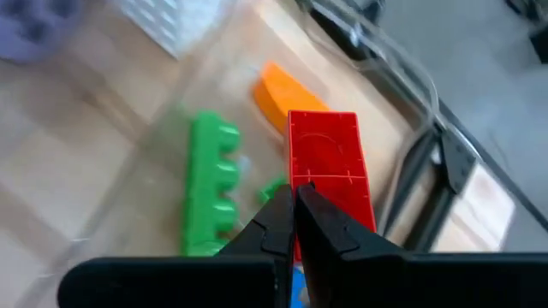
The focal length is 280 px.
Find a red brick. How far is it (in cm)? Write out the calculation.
Location: (330, 174)
Endpoints: (288, 178), (365, 165)
Size in pixels = √((365 - 288)² + (178 - 165)²) = 78 px
True size ≈ 3.5 cm
Depth = focal length × true size / size in pixels = 280 × 3.5 / 78 = 12.6 cm
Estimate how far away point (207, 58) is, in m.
0.27
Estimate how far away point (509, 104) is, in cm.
179.9
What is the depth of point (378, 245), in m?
0.06
